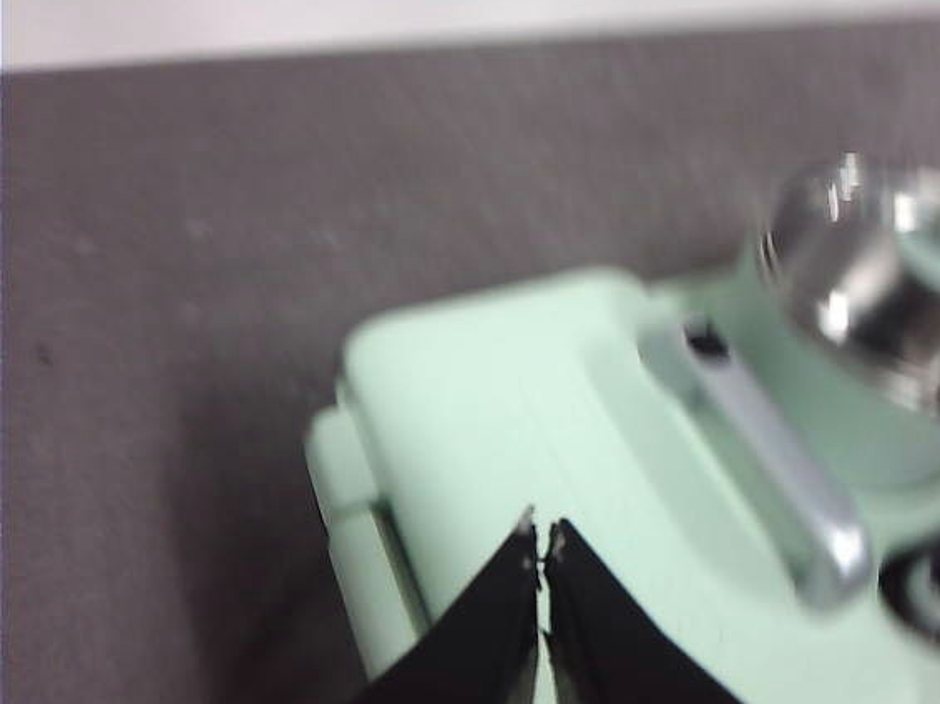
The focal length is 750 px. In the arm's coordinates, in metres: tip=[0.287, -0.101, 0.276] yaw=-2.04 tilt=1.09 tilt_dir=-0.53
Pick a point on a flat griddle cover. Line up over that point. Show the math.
Flat griddle cover: at (500, 415)
Spot straight below the gripper: below the picture
Gap right in the picture ≈ -0.002 m
Gap up in the picture ≈ 0.146 m
Picture right, in the arm's axes = (cos(yaw), sin(yaw)) = (cos(-2.04), sin(-2.04)) = (-0.452, -0.892)
Picture up, in the arm's axes = (-sin(yaw), cos(yaw)) = (0.892, -0.452)
Move = gap right × picture right + gap up × picture up = -0.002 × (-0.452, -0.892) + 0.146 × (0.892, -0.452) = (0.131, -0.064) m
New position = tip + move = (0.287, -0.101) + (0.131, -0.064) = (0.418, -0.165) m
Length of the move = √(0.131² + (-0.064)²) = 0.146 m
Lined up to begin with (within 0.02 m)? 0.146 ≥ 0.02, so no
